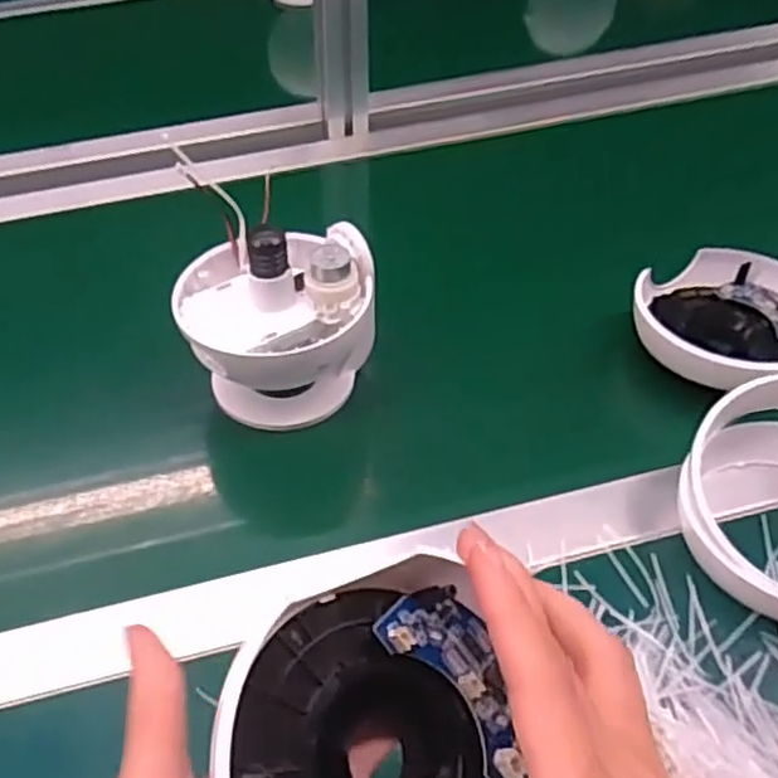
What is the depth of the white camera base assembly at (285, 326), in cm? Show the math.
Endpoints: (270, 226), (270, 430)
Actual size: about 12.7 cm
Size in pixels = 430 - 226 = 204 px
Focal length: about 790 px
Depth = focal length * actual size / size in pixels = 790 * 12.7 / 204 = 49.2 cm
